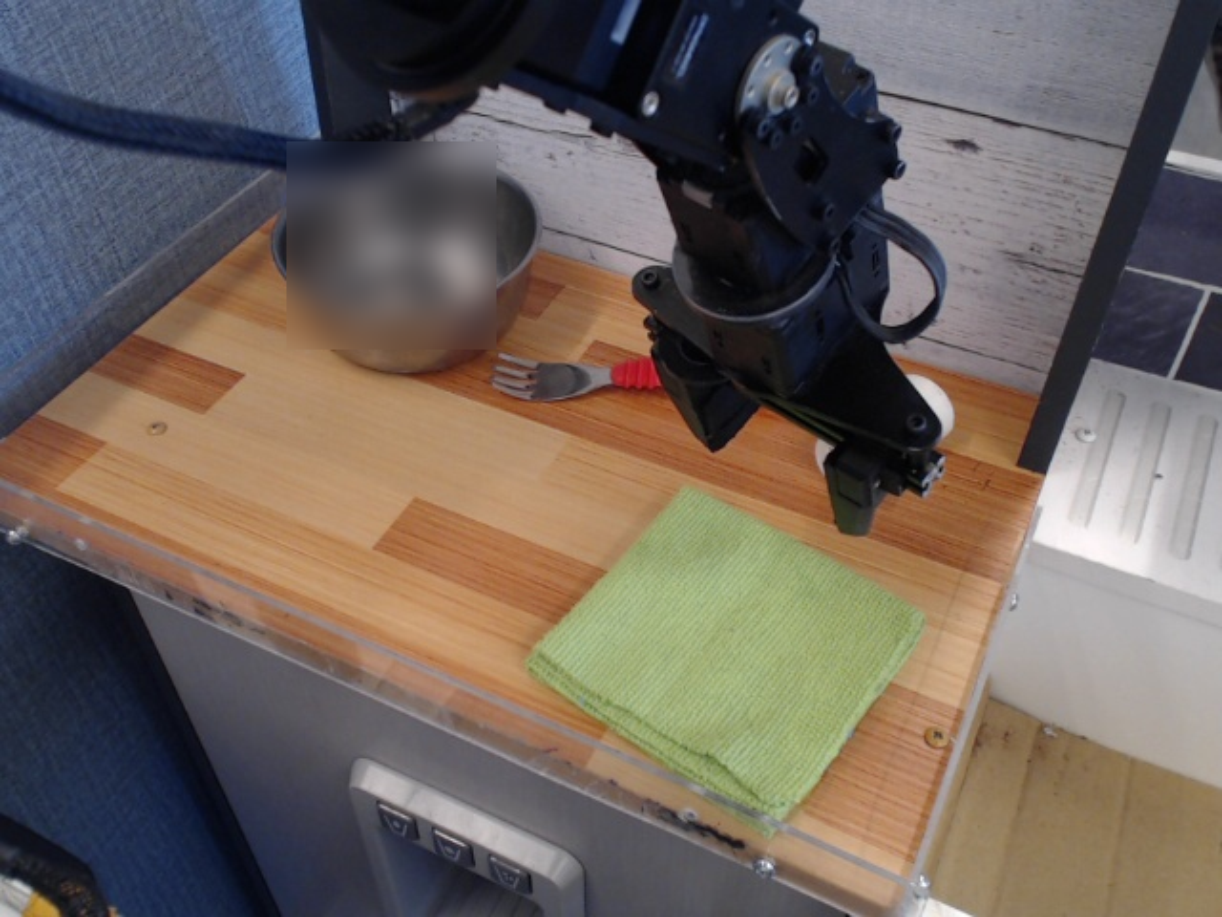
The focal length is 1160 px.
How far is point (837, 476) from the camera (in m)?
0.32
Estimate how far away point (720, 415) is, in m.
0.37
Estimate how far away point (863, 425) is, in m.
0.30
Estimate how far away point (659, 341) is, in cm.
34.9
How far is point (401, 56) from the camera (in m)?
0.17
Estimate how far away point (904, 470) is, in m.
0.31
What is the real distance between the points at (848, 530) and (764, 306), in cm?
10.5
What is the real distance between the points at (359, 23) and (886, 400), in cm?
18.1
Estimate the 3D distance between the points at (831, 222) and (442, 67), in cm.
11.7
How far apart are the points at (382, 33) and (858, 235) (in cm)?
15.6
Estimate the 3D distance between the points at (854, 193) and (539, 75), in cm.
9.6
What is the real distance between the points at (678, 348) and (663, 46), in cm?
15.4
